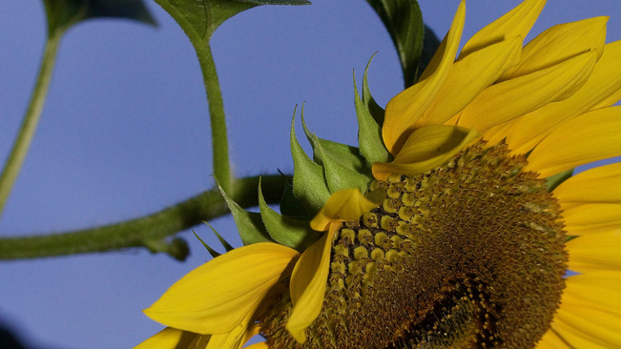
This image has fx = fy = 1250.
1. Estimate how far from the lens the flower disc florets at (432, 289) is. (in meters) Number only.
0.37
